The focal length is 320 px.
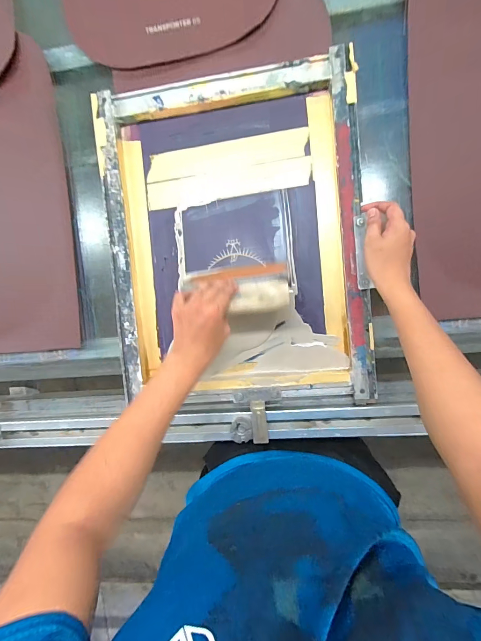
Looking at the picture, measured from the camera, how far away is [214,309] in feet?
1.471

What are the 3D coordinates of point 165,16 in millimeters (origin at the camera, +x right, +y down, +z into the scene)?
(-130, -530, 565)

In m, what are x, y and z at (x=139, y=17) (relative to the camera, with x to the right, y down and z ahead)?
(-0.174, -0.524, 0.560)

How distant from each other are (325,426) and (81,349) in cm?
47.6

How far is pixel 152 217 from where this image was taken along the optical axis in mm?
589

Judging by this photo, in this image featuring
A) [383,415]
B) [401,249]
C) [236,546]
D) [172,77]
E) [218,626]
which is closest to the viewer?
[218,626]

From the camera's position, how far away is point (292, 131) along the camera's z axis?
0.551m

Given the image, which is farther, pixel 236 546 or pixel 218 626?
pixel 236 546

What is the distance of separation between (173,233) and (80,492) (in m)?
0.422

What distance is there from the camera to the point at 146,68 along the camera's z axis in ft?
1.954

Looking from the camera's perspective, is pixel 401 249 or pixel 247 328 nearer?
pixel 401 249

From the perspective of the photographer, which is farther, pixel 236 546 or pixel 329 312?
pixel 329 312

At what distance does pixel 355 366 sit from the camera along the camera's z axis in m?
0.537

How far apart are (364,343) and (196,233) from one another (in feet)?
1.136

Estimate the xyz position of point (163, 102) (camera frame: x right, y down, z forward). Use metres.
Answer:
(-0.131, -0.373, 0.553)

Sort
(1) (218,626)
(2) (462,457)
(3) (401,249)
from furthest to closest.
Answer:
(3) (401,249) > (2) (462,457) > (1) (218,626)

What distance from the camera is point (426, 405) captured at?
0.380 metres

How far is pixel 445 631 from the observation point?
197mm

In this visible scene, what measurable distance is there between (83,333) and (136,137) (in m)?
0.375

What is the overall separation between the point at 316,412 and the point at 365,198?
37.5 cm

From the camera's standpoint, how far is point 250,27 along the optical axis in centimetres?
56.4

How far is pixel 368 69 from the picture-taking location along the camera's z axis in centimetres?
52.6

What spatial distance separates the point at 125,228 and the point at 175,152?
16.5 cm
